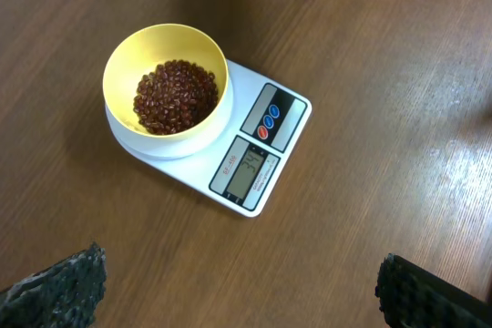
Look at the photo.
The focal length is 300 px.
Where does the bowl near 164,42 sit relative to the end effector, in its frame, along all three axes? Reply in plain English. -> Looks like 86 millimeters left, 51 millimeters up and 264 millimeters forward.
How far left or right of the fingertips is the scale near 230,169? Reply in plain English. -> About 17 millimeters left.
What forward distance along the approach axis separates the fingertips from the scale near 230,169? Reply in plain English. -> 217 millimeters along the approach axis.
